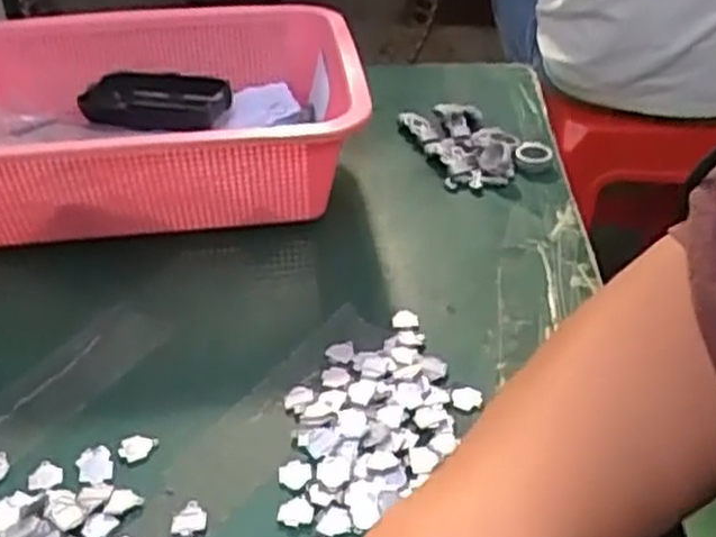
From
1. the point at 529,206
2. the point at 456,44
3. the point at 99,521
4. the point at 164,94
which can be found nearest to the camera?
the point at 99,521

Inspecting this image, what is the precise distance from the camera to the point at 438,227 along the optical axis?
537 mm

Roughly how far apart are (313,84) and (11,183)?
0.272m

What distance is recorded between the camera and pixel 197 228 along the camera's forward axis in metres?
0.510

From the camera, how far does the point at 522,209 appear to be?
54.4cm

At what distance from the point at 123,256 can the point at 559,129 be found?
90.0 cm

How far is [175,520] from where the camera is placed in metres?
0.342

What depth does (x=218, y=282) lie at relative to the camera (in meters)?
0.482

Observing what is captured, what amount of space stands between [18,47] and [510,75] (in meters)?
0.402

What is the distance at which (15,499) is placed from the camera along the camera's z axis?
346 millimetres

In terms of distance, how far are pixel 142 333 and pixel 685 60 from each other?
3.197ft

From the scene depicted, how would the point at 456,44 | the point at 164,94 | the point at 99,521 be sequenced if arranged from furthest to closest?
the point at 456,44 > the point at 164,94 > the point at 99,521

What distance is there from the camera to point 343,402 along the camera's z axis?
1.291 ft

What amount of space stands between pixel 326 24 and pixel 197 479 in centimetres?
35.8

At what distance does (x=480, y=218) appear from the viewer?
0.540 metres

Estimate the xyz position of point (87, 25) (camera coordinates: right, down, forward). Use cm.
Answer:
(-20.2, -18.1, 61.6)

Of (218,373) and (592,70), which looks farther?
(592,70)

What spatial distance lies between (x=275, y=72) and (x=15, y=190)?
0.255 metres

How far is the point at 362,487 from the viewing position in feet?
1.155

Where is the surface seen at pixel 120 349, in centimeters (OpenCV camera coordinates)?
(-12.4, 4.3, 43.3)

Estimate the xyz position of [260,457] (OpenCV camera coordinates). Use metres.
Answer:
(-0.044, 0.085, 0.372)

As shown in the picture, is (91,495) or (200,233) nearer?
(91,495)

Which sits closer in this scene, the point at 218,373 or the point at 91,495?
the point at 91,495
